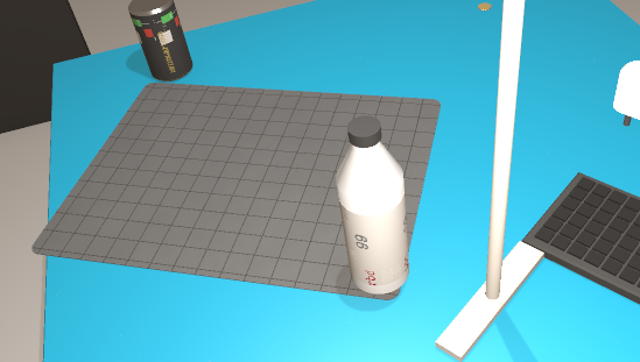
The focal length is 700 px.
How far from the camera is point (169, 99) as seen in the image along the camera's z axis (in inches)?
41.17

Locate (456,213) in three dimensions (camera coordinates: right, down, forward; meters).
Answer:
(0.160, 0.038, 0.810)

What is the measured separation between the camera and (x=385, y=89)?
1000mm

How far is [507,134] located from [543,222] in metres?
0.250

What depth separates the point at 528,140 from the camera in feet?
2.900

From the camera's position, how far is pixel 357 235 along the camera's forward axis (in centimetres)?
68.2

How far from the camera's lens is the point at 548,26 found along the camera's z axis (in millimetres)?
1062

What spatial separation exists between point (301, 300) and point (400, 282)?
0.355 feet

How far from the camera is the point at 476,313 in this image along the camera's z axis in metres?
0.694

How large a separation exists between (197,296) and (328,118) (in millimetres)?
325

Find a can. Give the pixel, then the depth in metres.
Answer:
[161, 35], 1.023 metres

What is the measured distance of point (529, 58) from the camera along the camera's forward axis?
1.008 metres

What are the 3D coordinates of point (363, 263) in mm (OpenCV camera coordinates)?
(44, 85, 710)

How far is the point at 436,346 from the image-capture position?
68.3 cm

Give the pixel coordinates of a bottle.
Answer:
[373,210]
